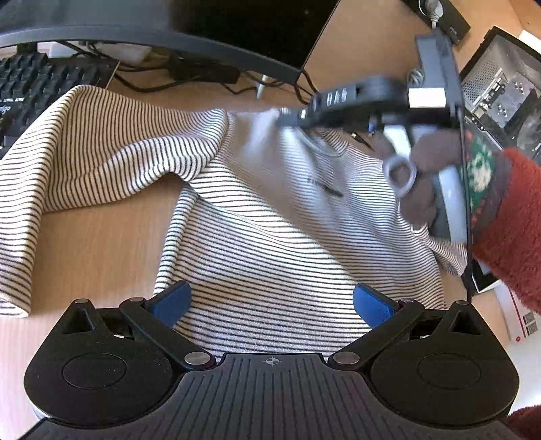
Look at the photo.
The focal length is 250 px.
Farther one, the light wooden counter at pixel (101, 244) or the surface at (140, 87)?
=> the surface at (140, 87)
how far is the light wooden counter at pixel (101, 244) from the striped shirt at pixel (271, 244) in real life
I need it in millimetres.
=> 122 mm
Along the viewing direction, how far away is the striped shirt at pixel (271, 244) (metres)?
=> 0.181 m
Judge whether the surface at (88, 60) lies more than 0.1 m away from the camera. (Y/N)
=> Y
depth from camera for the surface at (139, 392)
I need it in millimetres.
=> 40 mm
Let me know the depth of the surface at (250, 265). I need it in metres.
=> 0.165 m
